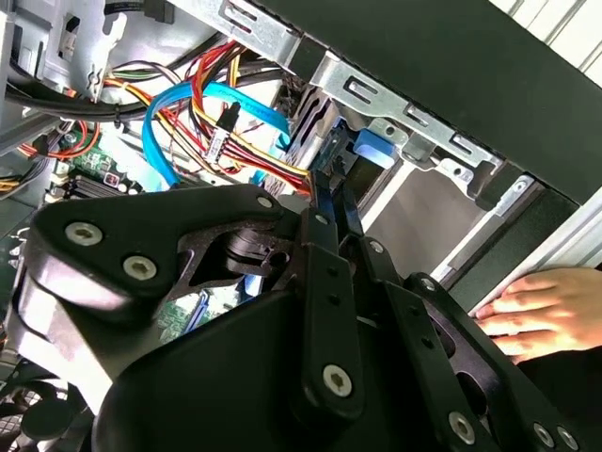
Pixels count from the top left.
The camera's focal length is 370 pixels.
### Distance of point x=245, y=368 from the lens?
68mm

### Could you estimate how far the disk seen at x=372, y=147 is from the camera?
147mm

### Compare the depth of point x=284, y=310 and point x=482, y=144. Which is farther?
point x=482, y=144

### How far away from the viewer does point x=131, y=322 sit?
69mm

### Would you say point x=205, y=19 sits under 200mm away from the camera? True or false?
true

### Tell me the distance from the viewpoint to point x=182, y=129.
227mm

### So how far away from us is point x=322, y=373 in this picture?
65mm

